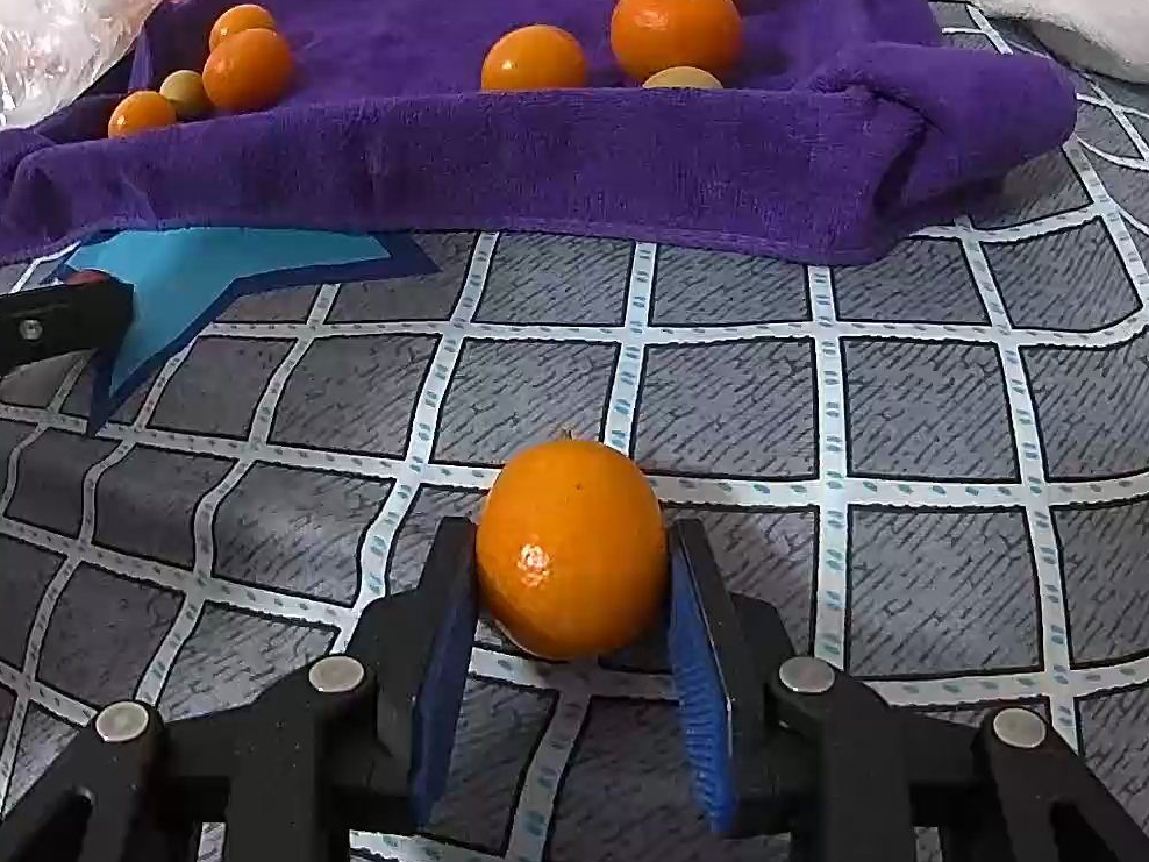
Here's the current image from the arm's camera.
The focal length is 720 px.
Prompt: To carry the bright orange fruit located at x=571, y=534 over to the small yellow fruit located at x=184, y=88, should the arm head toward the right side of the frame?
Response: no

Prompt: Would the camera flash's light be weaker by the time it reached the small yellow fruit located at x=184, y=88 than at the bright orange fruit located at x=571, y=534?
Response: yes

Prompt: Which half of the photo would a careless crop have to discard to lose the small yellow fruit located at x=184, y=88, left or right?
Response: left

Prompt: Suppose the image is cut down the middle and the two halves trade places. Would the part of the purple towel located at x=849, y=130 then sit in the left-hand half?
Response: yes

Prompt: Trimming the image from the top edge downward, which of the bright orange fruit located at x=571, y=534 or the small yellow fruit located at x=184, y=88 stays visible longer?
Response: the bright orange fruit

